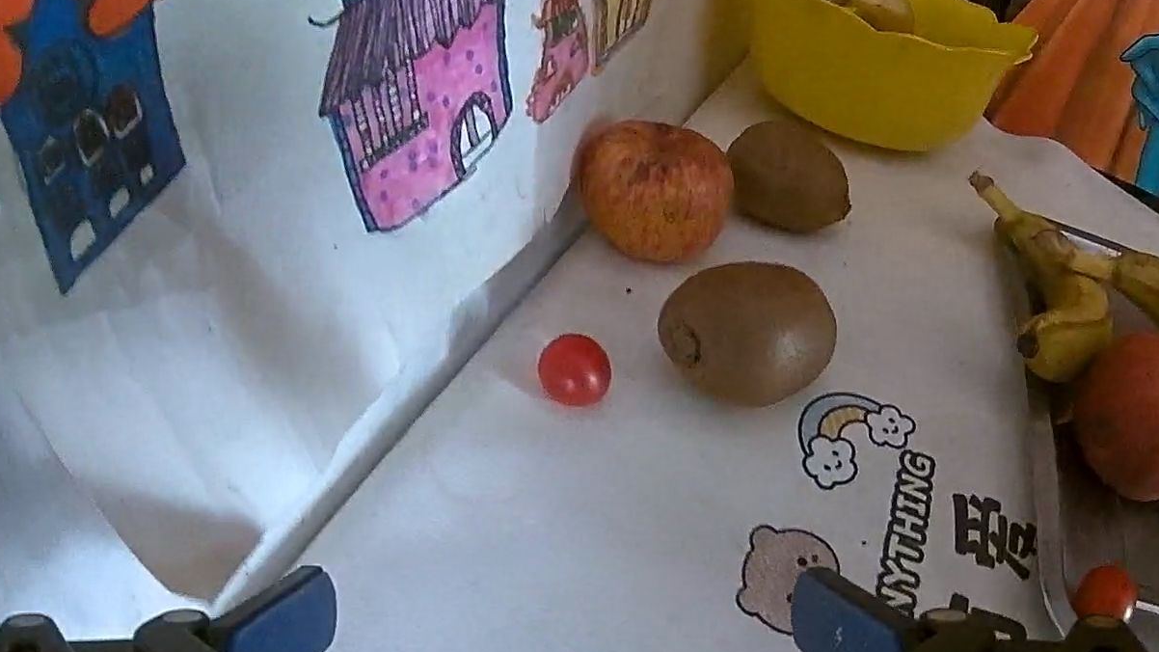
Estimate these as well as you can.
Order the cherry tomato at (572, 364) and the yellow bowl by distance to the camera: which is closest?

cherry tomato

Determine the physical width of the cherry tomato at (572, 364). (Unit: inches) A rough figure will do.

1

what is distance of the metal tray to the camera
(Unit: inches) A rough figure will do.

9

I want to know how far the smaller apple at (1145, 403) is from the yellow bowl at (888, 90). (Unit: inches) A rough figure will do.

10

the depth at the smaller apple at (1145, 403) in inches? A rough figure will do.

8

